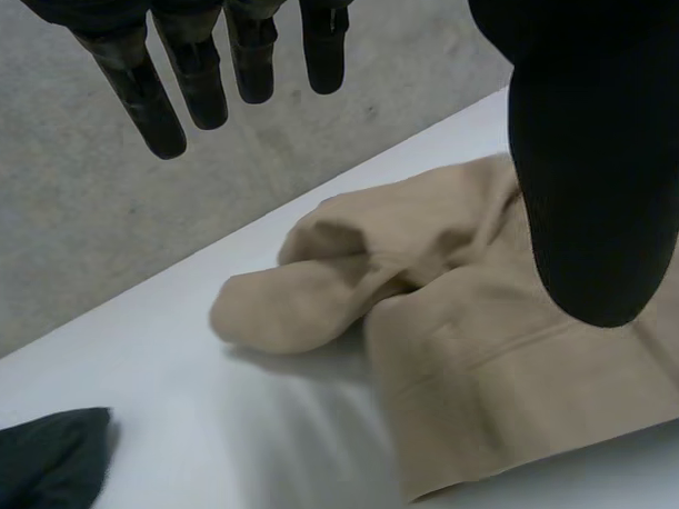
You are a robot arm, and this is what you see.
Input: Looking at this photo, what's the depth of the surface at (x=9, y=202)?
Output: Around 22.5 in
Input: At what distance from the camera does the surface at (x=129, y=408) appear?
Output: Around 14.0 in
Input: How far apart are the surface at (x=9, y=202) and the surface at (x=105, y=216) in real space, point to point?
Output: Around 4.5 in
